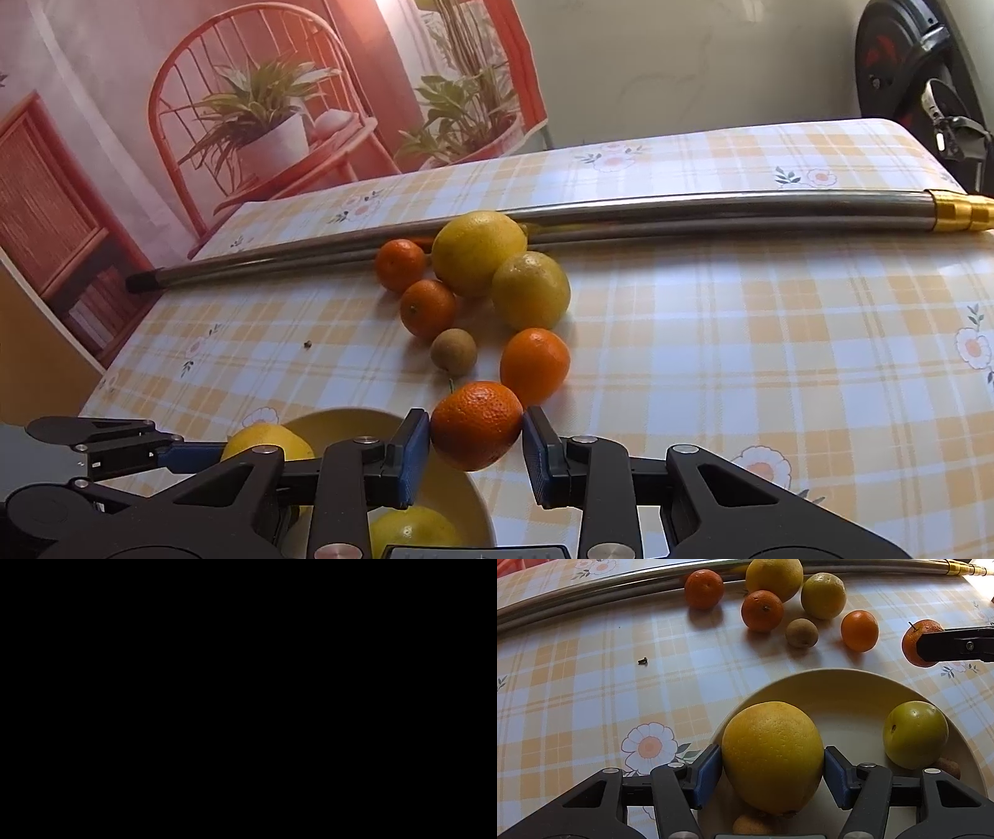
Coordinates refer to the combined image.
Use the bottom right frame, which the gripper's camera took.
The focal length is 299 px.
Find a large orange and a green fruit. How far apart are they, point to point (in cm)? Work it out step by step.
Large orange: at (773, 756), depth: about 12.6 cm
Green fruit: at (916, 735), depth: about 17.1 cm
Difference across the image: about 9.1 cm
Depth difference = 17.1 - 12.6 = 4.5 cm
Total distance = sqrt(difference across the image^2 + depth difference^2) = sqrt(9.1^2 + 4.5^2) = 10.2 cm
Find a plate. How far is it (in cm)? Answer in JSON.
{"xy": [963, 742], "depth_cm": 18.7}
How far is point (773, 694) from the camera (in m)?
0.199
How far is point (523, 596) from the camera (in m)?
0.274
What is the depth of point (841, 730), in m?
0.211
